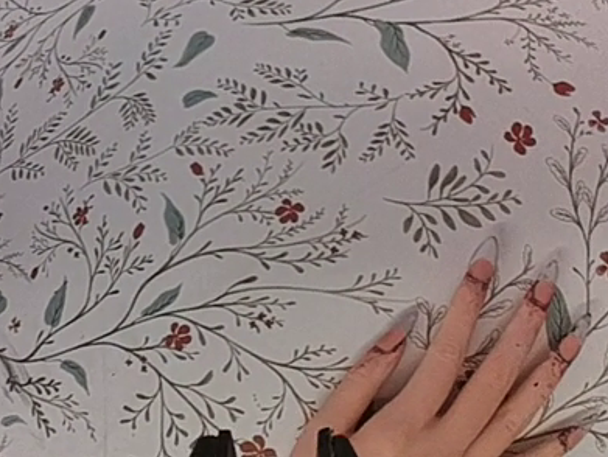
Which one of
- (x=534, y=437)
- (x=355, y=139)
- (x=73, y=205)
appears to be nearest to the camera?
(x=534, y=437)

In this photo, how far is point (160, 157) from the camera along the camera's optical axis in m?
0.311

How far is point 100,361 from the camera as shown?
0.939ft

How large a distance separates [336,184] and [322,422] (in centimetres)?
12.1

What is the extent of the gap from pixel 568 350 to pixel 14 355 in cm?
31.8

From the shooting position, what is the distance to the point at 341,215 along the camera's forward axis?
27.2 centimetres

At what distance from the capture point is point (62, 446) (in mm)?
277

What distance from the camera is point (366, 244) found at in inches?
10.41

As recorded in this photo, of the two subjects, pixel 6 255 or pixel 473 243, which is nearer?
pixel 473 243

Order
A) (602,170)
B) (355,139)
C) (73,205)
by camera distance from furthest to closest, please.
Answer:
(73,205) > (355,139) > (602,170)

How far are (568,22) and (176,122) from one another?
0.244 metres

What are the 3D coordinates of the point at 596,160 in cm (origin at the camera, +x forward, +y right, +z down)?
(24.2, 15.0, -3.2)

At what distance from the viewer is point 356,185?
0.274m

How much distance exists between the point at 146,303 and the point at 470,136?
0.198 meters

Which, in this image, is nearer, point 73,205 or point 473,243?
point 473,243

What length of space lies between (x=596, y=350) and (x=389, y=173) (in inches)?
5.41

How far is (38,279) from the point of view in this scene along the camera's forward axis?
0.313 m

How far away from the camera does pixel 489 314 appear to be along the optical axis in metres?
0.239

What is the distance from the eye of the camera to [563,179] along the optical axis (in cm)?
24.5

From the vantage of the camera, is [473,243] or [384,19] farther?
[384,19]

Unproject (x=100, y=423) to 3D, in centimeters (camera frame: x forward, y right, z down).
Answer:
(27.6, -11.5, 11.4)

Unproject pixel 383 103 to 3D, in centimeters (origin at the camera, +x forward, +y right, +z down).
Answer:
(28.2, 4.4, -6.8)

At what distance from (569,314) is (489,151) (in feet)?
0.300
